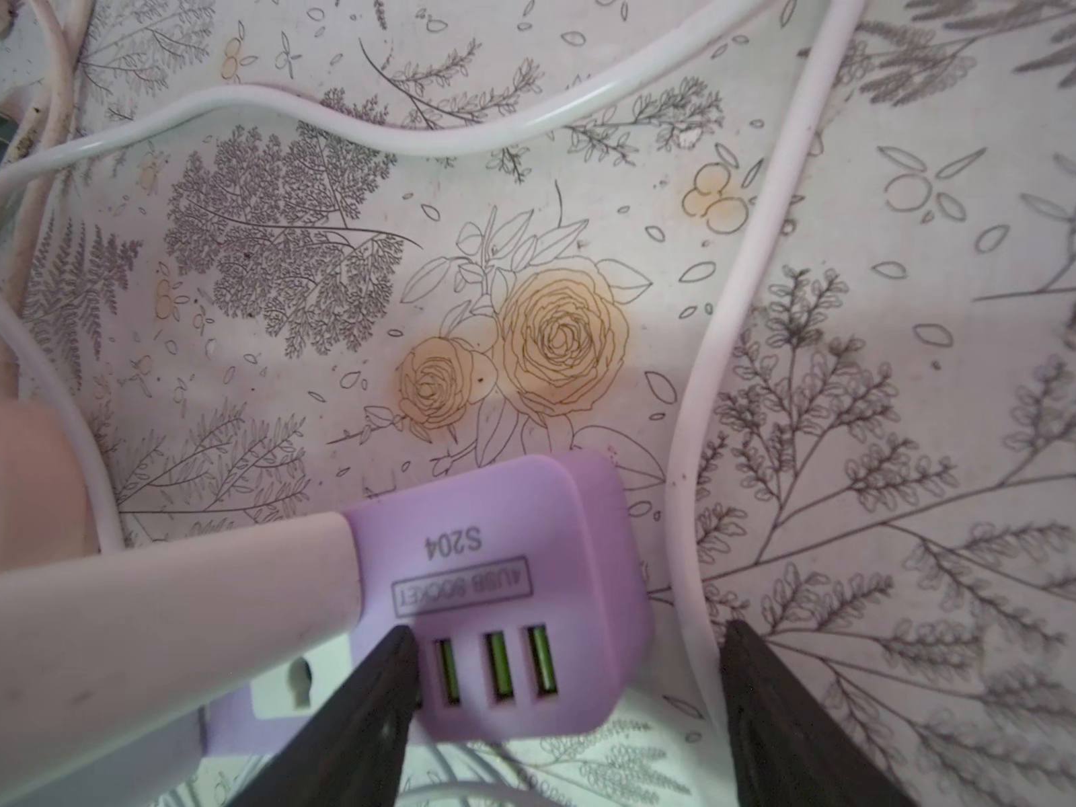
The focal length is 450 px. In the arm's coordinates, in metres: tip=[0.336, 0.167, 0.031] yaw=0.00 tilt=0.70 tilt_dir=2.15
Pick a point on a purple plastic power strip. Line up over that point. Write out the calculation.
Purple plastic power strip: at (493, 550)
Going straight down, the gripper lands at: (565, 649)
Error right in the picture ≈ -0.009 m
Error up in the picture ≈ 0.021 m
Picture right, in the arm's axes = (cos(yaw), sin(yaw)) = (cos(0.00), sin(0.00)) = (1.000, 0.000)
Picture up, in the arm's axes = (-sin(yaw), cos(yaw)) = (0.000, 1.000)
Move = error right × picture right + error up × picture up = -0.009 × (1.000, 0.000) + 0.021 × (0.000, 1.000) = (-0.009, 0.021) m
Goal = tip + move = (0.336, 0.167) + (-0.009, 0.021) = (0.327, 0.188) m
Length of the move = √((-0.009)² + 0.021²) = 0.023 m
Lined up to begin with (within 0.02 m)? 0.023 ≥ 0.02, so no
